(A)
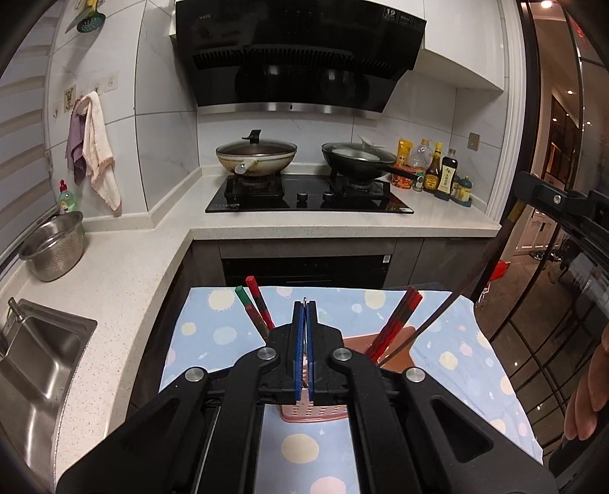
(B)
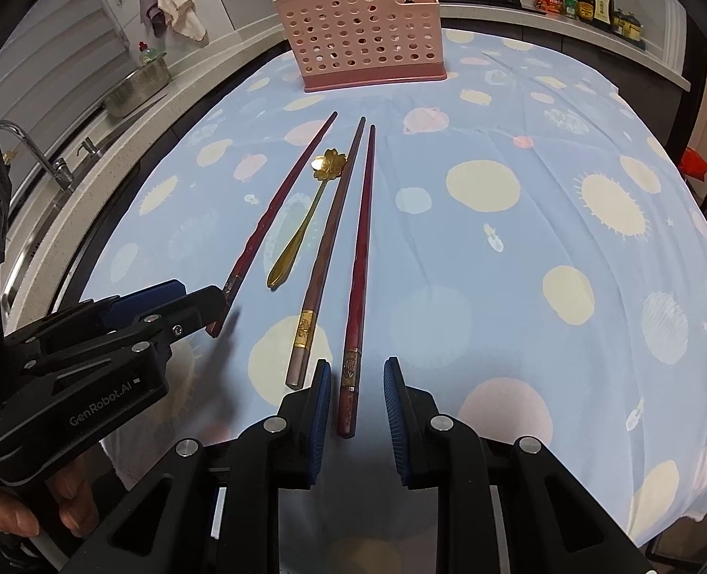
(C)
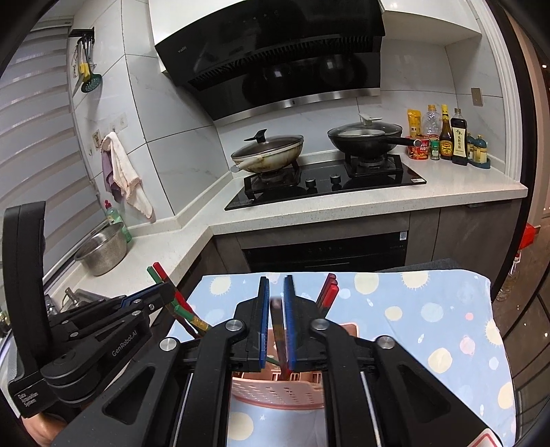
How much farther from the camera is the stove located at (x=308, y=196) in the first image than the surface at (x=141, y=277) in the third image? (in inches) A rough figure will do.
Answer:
14 inches
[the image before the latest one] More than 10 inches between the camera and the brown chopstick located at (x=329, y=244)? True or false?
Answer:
false
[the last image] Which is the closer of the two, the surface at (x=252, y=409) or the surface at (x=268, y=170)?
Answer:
the surface at (x=252, y=409)
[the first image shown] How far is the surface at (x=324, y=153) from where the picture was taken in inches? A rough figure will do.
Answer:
35 inches
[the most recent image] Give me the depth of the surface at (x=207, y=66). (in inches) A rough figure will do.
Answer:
25 inches
